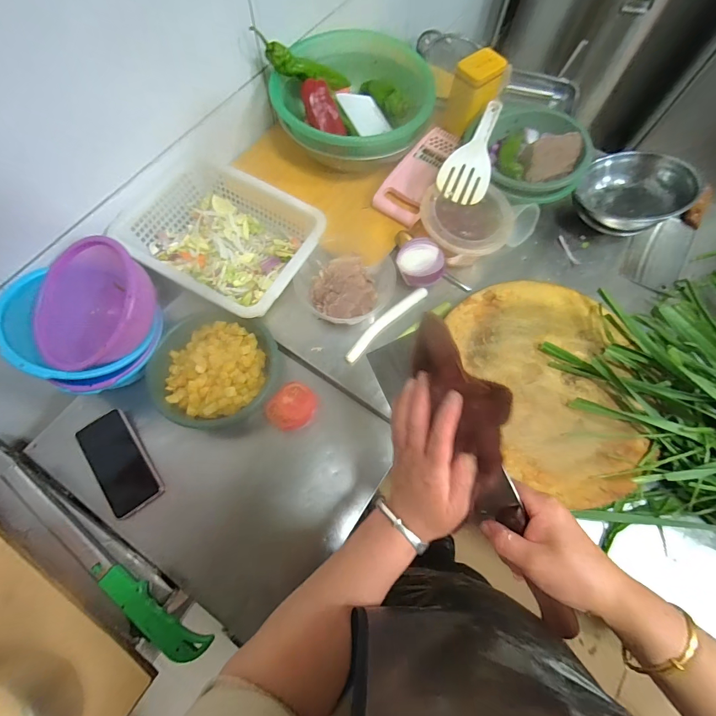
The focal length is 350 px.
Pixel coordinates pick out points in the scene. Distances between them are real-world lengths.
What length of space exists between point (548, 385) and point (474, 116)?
1.857ft

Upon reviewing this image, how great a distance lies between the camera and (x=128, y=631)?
0.460m

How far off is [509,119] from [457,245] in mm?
361

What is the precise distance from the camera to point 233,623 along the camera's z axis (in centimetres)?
49.7

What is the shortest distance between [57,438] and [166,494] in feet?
0.713

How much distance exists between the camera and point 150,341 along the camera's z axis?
22.17 inches

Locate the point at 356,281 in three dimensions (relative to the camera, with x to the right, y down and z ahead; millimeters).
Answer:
(-2, -138, 635)

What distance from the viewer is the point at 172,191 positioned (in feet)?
2.119

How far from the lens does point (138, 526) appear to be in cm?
53.8

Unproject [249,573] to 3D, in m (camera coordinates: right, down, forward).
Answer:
(-0.162, 0.321, 0.528)

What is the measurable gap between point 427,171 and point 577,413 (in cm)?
55.2

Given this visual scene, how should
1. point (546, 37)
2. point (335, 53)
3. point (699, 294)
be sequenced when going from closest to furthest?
point (699, 294) → point (335, 53) → point (546, 37)

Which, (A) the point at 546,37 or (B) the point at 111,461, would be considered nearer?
(B) the point at 111,461

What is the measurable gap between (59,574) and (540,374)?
751 mm

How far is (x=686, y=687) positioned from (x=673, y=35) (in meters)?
1.975

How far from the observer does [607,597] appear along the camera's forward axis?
261mm

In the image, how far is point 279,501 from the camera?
570 millimetres

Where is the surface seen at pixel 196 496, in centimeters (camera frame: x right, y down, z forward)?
(-26.2, 22.4, 57.3)

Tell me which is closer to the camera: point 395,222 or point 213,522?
point 213,522

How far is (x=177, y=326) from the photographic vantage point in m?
0.602

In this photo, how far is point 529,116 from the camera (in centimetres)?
74.2

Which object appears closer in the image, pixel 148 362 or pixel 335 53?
pixel 148 362

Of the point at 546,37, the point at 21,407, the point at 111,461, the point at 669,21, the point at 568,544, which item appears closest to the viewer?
the point at 568,544
